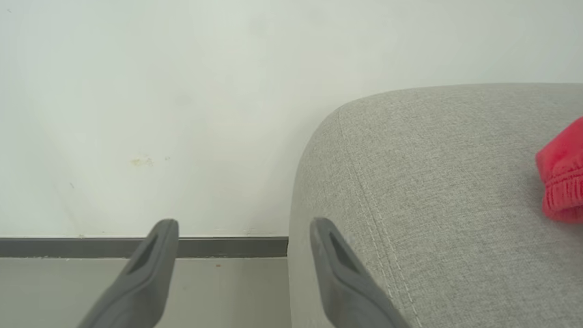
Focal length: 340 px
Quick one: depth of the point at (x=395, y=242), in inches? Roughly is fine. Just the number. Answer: 8
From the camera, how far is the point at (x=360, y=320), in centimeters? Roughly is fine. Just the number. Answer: 7
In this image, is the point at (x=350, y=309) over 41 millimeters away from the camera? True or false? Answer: true
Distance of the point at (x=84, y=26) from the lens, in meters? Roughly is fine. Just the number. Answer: 0.40
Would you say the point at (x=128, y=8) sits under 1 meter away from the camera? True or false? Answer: true
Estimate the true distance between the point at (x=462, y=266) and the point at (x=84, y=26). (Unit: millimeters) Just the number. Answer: 454
